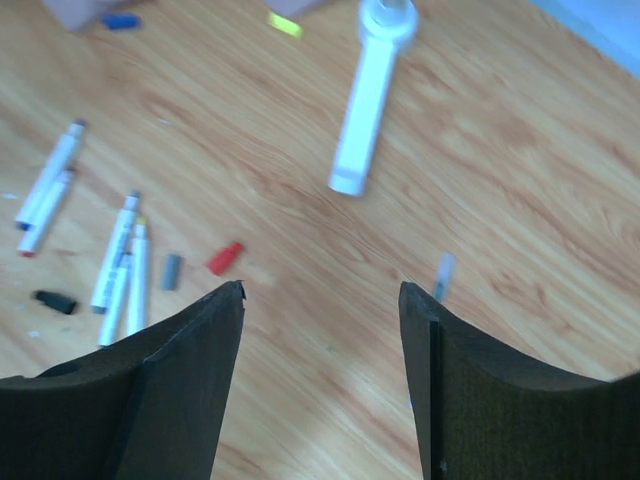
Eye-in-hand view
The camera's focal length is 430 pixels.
[request] If I tell you to grab whichever is farther left in the image, which do you take, the black cap seen at [62, 304] or the red cap seen at [224, 257]?
[reply] the black cap
[request] Knock the black cap seen at [62, 304] into the red cap seen at [224, 257]: which way does the red cap seen at [224, 257] go on camera, right or left?
[reply] right
